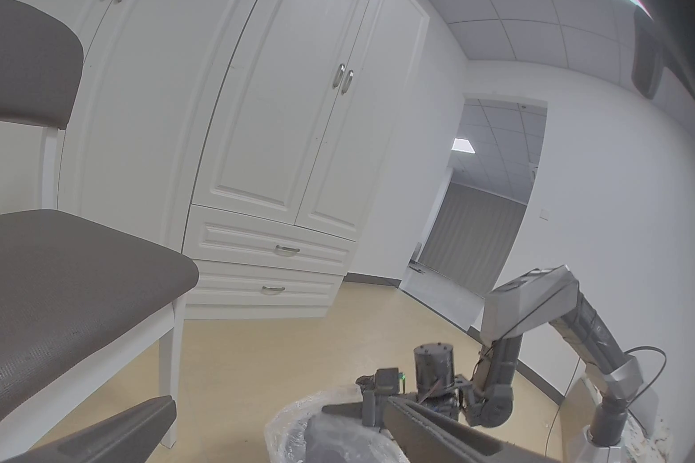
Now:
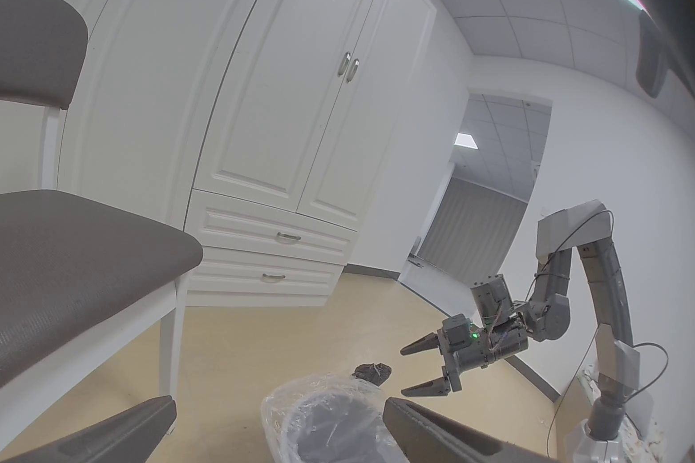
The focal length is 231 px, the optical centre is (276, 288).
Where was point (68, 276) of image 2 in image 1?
[68, 306]
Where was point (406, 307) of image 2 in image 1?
[408, 315]
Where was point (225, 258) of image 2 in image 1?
[224, 272]
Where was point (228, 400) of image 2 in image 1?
[229, 414]
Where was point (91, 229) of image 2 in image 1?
[90, 254]
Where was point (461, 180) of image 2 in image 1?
[459, 185]
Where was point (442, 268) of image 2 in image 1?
[443, 273]
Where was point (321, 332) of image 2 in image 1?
[322, 343]
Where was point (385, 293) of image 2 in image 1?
[387, 301]
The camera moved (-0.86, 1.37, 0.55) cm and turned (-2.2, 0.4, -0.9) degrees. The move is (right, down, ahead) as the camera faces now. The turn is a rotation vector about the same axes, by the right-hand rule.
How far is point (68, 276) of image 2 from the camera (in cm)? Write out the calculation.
Same point in image 1: (68, 306)
Lens distortion: too large to triangulate
Estimated depth: about 12.4 cm
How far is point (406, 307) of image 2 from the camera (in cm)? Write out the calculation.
Same point in image 1: (408, 315)
Lens distortion: too large to triangulate
Estimated depth: about 172.0 cm
